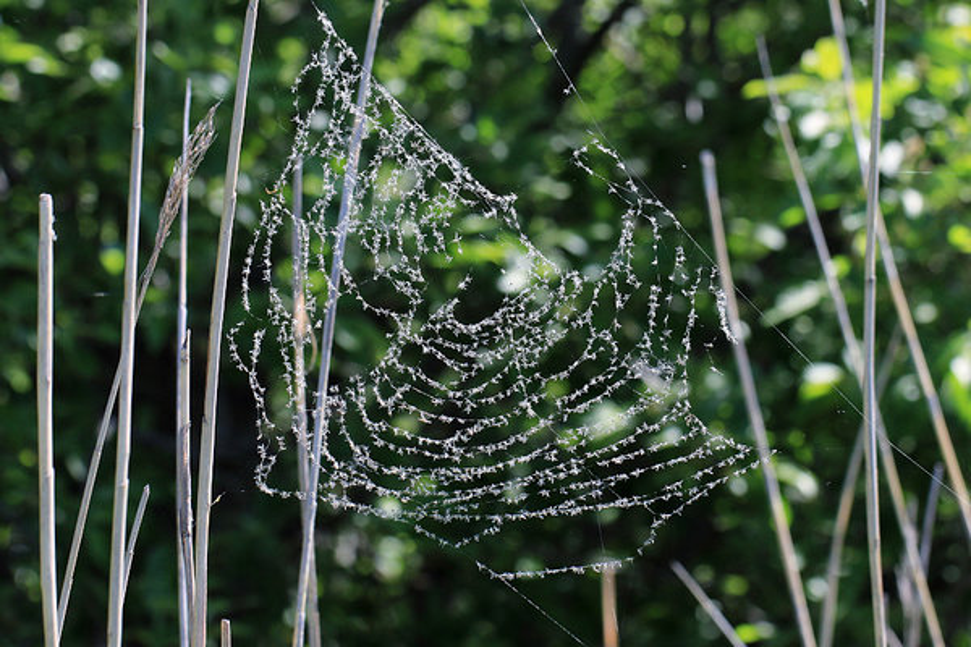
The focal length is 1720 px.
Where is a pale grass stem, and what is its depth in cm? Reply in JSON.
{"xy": [146, 275], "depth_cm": 101.9}
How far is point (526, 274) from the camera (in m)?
1.482
